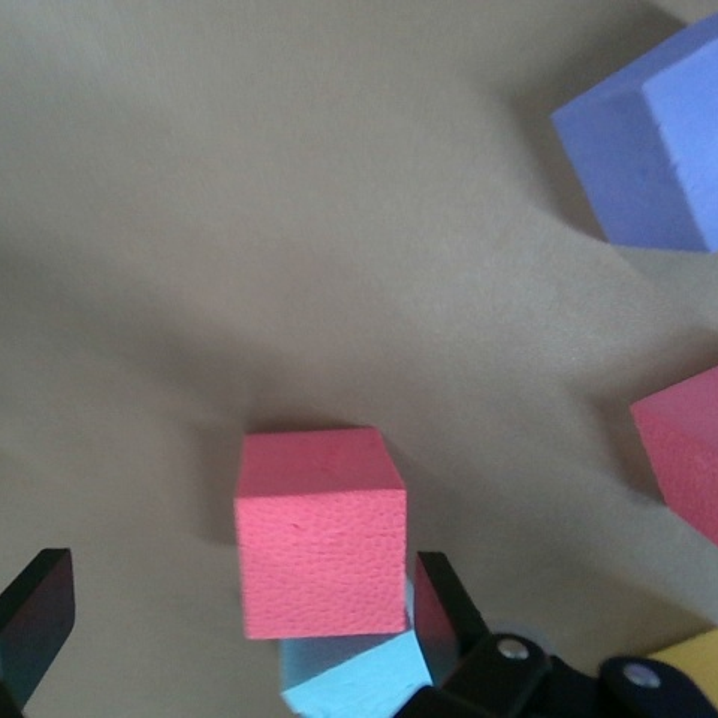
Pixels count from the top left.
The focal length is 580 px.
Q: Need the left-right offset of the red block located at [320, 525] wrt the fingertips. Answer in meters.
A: In the left-right direction, the red block located at [320, 525] is displaced from the claw by 0.024 meters to the right.
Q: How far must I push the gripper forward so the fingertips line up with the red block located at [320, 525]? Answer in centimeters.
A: In the gripper's forward direction, the gap from the tips to the red block located at [320, 525] measures 3.8 centimeters.
